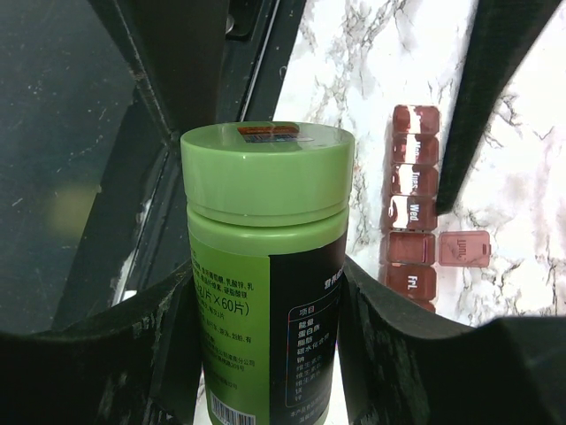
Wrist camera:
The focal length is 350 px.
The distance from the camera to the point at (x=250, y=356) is 3.9 inches.
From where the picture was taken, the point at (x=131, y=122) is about 14.6 inches away.
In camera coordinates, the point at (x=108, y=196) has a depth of 14.0 inches.
